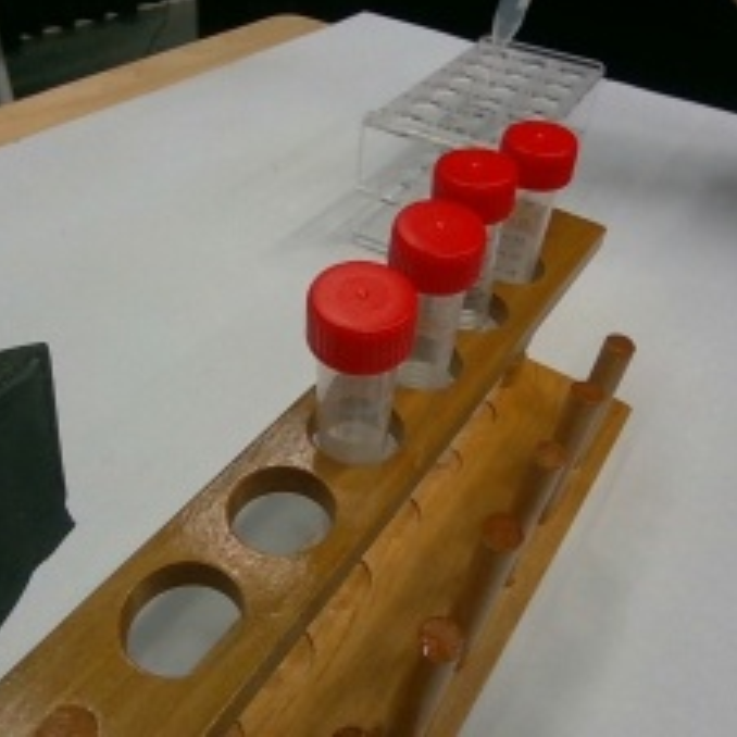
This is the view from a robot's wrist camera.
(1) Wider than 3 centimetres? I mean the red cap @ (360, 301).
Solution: No
